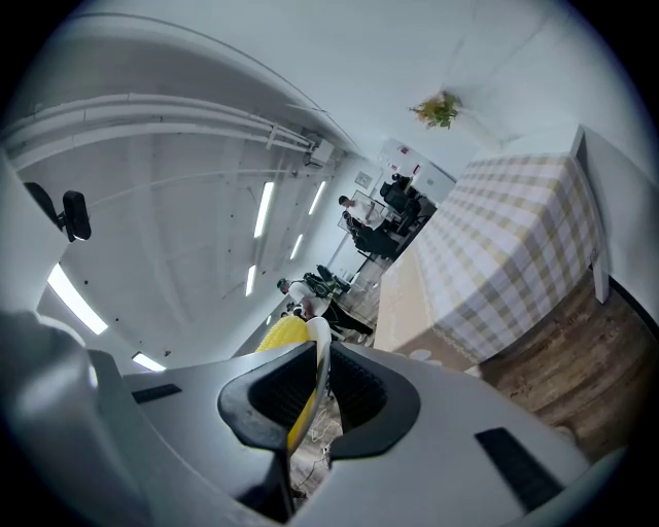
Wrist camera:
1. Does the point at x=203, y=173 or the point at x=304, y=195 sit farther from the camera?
point at x=304, y=195
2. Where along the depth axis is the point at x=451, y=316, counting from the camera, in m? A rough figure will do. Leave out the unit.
0.3
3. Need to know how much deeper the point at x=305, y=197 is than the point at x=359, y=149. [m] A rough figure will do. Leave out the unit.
1.8
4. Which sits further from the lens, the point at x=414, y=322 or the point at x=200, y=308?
point at x=200, y=308
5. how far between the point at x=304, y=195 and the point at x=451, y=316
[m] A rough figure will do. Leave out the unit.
5.3
